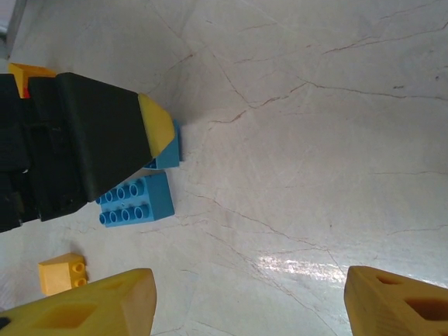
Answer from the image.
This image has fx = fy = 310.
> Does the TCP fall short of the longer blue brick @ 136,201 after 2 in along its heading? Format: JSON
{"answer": true}
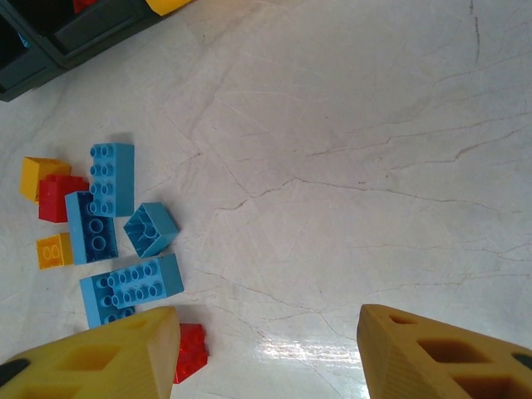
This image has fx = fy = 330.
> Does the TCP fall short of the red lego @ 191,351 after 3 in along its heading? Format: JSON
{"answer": true}
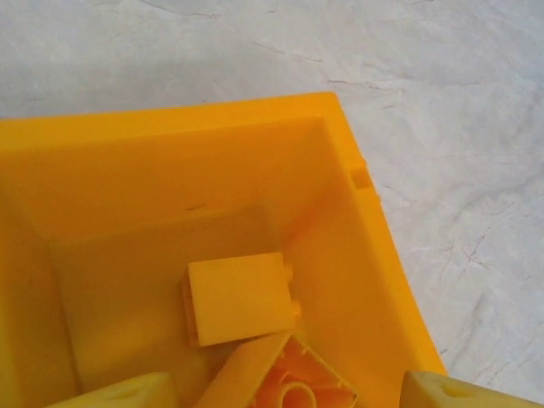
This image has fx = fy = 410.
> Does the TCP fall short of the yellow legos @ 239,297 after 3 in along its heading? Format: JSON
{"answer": false}
